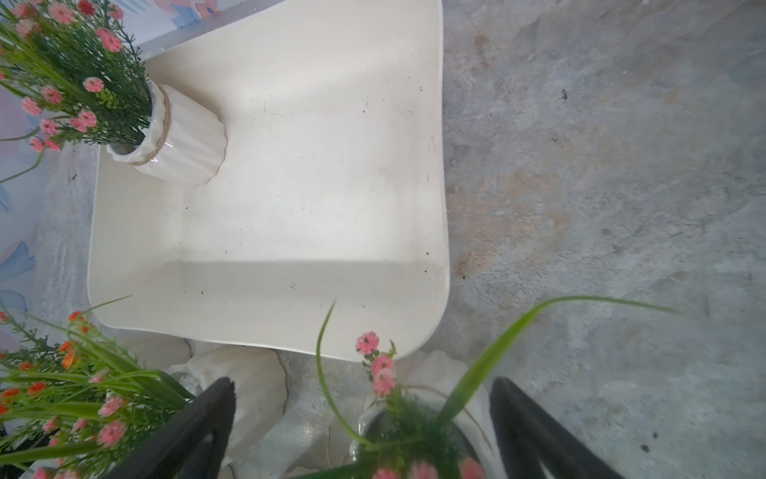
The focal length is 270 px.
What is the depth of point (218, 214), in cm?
31.4
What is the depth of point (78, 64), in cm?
20.4
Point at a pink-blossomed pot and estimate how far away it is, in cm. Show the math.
Location: (179, 152)
Edge pixels: (152, 175), (197, 102)
Span in the image = √((197 - 152)² + (175 - 102)²) = 86 px
Physical span ≈ 8.5 cm
Depth = focal length × physical span / span in the image = 270 × 8.5 / 86 = 26.7 cm
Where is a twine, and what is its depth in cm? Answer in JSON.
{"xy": [166, 100], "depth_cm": 25.5}
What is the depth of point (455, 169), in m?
0.232
